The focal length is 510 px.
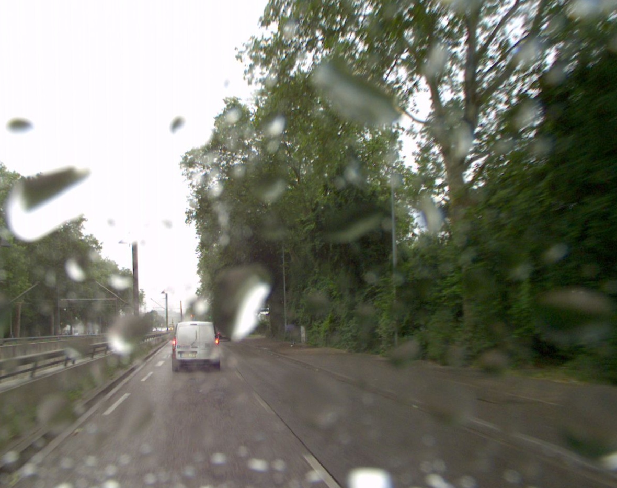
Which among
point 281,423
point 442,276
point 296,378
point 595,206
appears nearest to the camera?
point 281,423

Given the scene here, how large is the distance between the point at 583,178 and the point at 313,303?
90.4ft

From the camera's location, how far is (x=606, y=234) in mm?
11798

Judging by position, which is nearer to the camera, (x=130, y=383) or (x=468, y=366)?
(x=130, y=383)

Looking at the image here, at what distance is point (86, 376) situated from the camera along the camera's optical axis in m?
10.5

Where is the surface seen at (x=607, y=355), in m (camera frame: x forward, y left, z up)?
(12.62, -6.19, -2.49)

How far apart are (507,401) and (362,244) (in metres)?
21.0

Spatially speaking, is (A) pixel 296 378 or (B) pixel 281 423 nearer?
(B) pixel 281 423

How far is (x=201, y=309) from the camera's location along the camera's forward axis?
1685 centimetres

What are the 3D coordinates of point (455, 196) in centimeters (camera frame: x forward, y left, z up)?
(2048, -490, 152)

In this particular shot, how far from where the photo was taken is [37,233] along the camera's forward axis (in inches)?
2234

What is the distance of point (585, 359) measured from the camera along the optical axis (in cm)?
1289

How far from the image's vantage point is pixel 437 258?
879 inches

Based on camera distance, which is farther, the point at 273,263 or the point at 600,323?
the point at 273,263

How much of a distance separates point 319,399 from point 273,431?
3595mm

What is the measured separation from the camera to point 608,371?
1252 cm

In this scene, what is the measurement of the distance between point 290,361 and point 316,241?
352 inches

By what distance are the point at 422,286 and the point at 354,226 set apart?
720cm

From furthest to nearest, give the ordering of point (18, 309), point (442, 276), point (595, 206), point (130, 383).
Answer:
point (18, 309)
point (442, 276)
point (130, 383)
point (595, 206)

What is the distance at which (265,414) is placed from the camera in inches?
338

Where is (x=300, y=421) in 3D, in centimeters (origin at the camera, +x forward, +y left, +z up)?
(807, 15, -280)

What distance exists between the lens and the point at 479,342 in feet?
58.8

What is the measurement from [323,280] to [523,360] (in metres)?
24.2
